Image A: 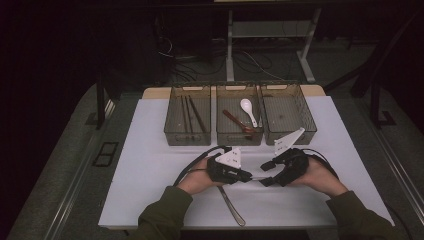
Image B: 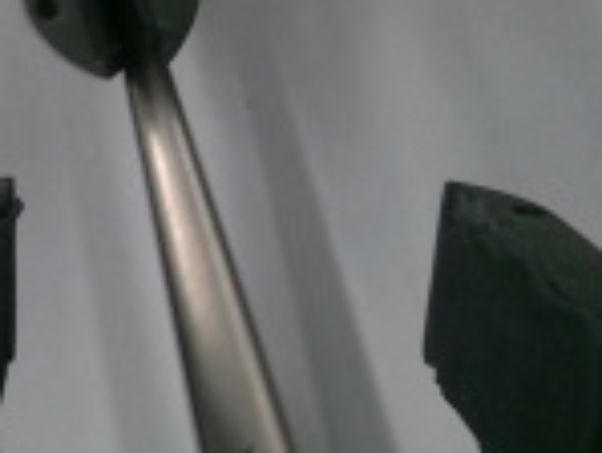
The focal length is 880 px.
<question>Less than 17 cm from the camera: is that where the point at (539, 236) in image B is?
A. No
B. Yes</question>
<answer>B</answer>
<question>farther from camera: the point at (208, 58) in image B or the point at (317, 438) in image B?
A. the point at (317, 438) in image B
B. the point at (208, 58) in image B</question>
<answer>B</answer>
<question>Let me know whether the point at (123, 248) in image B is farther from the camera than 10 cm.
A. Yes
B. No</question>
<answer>A</answer>
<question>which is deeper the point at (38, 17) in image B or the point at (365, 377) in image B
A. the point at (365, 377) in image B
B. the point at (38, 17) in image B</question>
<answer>A</answer>
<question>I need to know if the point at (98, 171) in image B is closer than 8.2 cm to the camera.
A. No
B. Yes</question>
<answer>A</answer>
